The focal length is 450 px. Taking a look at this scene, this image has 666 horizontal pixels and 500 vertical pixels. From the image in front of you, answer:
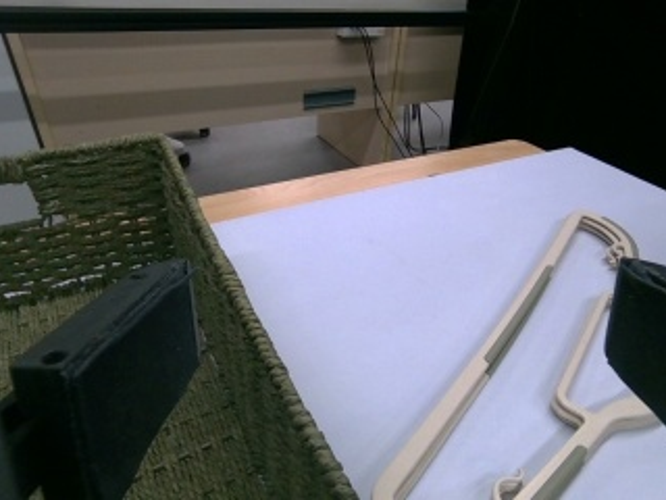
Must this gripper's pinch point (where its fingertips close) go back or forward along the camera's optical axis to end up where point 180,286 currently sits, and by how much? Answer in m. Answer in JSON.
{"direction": "back", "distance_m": 0.027}

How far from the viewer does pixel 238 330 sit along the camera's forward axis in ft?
0.666

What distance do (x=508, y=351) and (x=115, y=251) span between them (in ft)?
1.045

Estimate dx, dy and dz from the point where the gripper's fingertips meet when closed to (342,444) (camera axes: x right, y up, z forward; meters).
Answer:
(-0.010, -0.109, 0.154)

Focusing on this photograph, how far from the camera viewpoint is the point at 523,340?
34.6 centimetres

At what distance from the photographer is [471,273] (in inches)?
16.30

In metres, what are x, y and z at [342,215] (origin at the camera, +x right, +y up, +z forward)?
(0.011, 0.037, 0.486)

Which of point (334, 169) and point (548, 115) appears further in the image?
point (334, 169)

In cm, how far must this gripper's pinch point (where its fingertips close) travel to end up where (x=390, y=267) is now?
30.6

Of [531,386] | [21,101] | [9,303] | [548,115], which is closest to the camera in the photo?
[531,386]

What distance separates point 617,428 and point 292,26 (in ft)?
3.485

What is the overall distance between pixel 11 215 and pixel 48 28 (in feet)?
2.062

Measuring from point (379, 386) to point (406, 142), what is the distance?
5.648 ft

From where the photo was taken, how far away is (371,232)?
1.521 ft

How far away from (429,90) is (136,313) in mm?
1807

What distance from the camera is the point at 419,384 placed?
30.6cm

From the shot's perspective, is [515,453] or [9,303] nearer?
[515,453]

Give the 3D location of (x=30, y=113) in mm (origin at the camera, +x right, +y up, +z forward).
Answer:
(-780, 352, 1187)

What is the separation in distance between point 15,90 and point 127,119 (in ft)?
0.896

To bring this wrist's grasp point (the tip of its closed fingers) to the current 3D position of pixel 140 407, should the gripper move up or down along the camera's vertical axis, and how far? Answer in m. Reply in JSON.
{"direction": "down", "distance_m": 0.019}

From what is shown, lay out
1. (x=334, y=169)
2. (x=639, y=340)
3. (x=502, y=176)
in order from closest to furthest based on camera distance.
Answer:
(x=639, y=340) < (x=502, y=176) < (x=334, y=169)

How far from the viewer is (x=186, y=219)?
0.277m

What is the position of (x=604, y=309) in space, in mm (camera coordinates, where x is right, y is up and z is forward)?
(237, -52, 381)

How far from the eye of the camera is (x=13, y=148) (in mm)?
1201

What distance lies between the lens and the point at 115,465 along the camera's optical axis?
0.066 metres

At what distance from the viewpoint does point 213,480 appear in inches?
9.60
